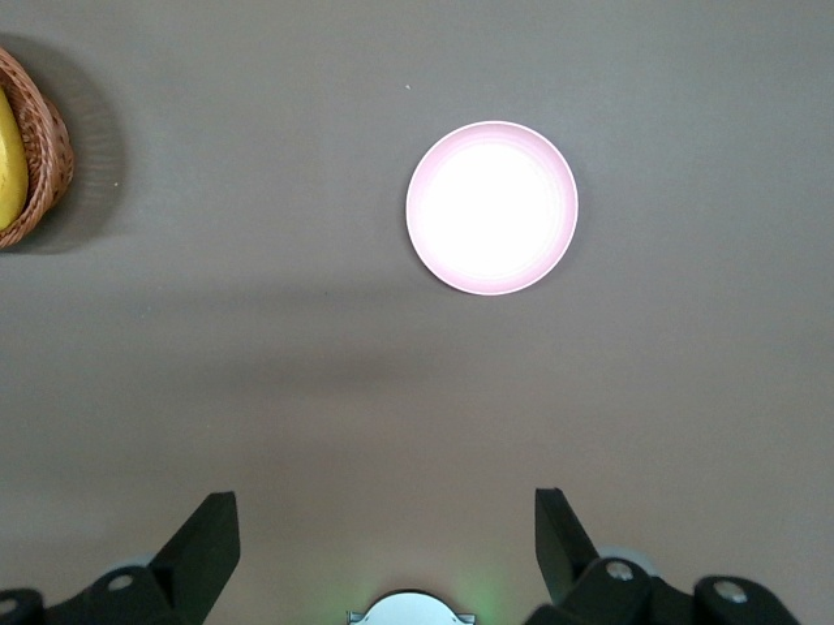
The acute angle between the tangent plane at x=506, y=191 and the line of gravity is 90°.
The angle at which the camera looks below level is 78°.
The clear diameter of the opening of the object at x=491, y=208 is 17.8 cm.
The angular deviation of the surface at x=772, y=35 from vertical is 90°.
